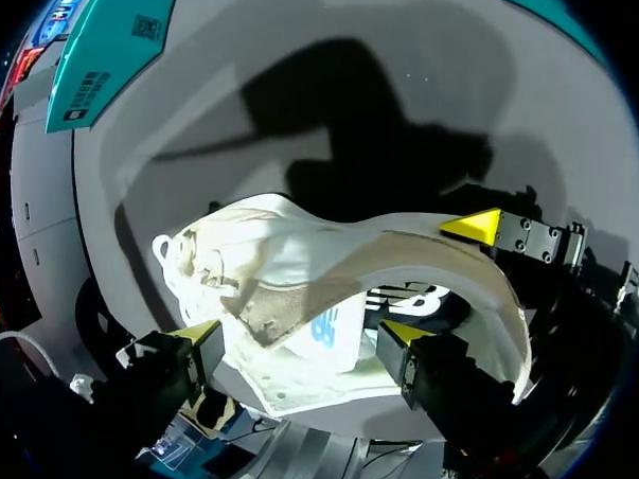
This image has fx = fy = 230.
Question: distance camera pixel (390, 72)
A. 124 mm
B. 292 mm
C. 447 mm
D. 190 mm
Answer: A.

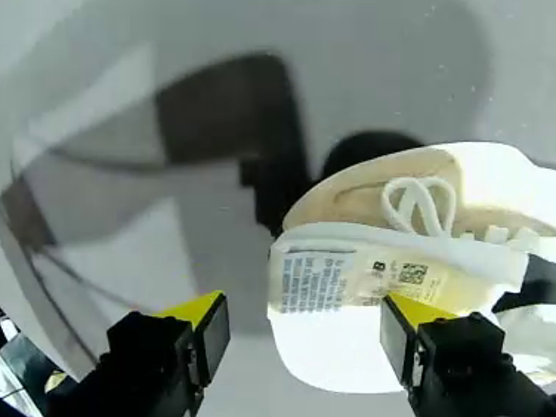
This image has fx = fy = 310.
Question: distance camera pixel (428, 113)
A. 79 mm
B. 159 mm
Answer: B.

